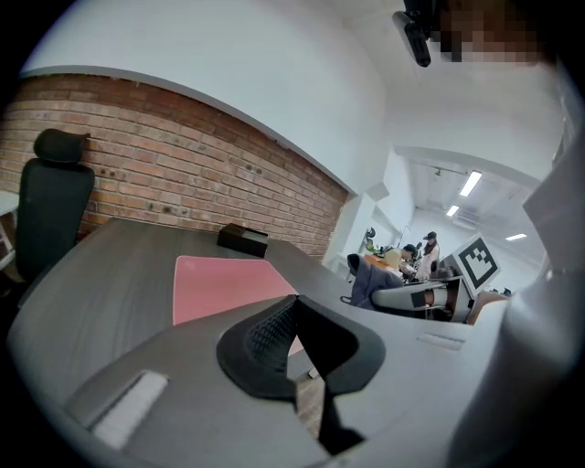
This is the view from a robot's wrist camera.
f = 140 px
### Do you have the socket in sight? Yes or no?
no

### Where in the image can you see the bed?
This photo doesn't show any bed.

### Of the black box and pixel x=296, y=195, which sits deeper in the scene?
pixel x=296, y=195

